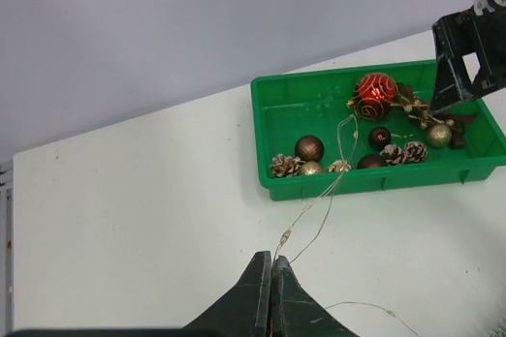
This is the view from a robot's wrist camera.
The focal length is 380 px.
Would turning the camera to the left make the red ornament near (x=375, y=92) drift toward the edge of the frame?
yes

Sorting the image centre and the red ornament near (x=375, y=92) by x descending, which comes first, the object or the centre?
the object

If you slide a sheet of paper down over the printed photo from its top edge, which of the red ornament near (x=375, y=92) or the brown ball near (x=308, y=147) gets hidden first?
the red ornament

